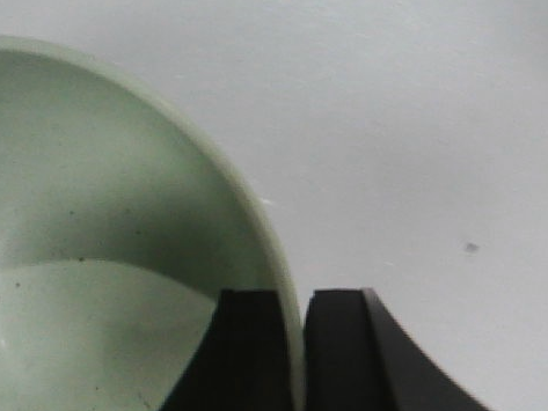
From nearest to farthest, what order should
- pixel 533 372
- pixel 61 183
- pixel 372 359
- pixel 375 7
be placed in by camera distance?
pixel 372 359, pixel 61 183, pixel 533 372, pixel 375 7

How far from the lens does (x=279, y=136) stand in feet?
0.867

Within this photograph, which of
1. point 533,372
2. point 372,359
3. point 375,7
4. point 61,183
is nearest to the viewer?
point 372,359

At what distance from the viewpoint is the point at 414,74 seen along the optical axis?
26.0cm

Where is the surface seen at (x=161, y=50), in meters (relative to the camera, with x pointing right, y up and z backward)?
(-0.054, 0.075, -0.275)

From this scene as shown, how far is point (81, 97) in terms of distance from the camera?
15.0 centimetres

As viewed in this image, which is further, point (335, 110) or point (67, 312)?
point (335, 110)

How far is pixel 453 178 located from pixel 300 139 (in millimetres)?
71

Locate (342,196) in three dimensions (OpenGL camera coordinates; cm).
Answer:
(3.1, 0.4, -25.8)

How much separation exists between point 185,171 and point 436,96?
14.3 cm

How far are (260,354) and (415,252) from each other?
6.72 inches

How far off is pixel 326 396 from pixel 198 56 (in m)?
0.215

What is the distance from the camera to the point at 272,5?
271mm

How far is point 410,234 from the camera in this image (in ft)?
0.831

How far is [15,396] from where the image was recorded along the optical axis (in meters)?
0.160

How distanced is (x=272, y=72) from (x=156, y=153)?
4.81 inches

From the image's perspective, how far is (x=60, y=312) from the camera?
16.6cm

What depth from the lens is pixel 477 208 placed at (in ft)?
0.824

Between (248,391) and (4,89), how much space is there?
0.336 feet

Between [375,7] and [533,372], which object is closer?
[533,372]

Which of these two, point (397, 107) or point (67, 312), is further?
point (397, 107)

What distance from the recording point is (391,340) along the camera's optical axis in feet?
0.316

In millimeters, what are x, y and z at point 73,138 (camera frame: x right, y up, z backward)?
(-54, 18, -155)
